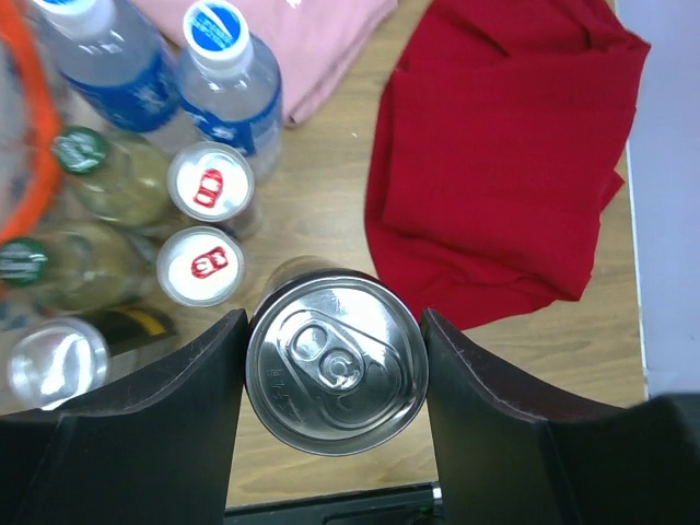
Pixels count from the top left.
Question: As seen in the photo, which lies farther from the camera: the Pocari Sweat bottle at 230,79 or the red cloth at 509,98?
A) the red cloth
B) the Pocari Sweat bottle
Answer: A)

Question: Width of the can at 336,361 greater than 2.9 cm?
A) No
B) Yes
Answer: B)

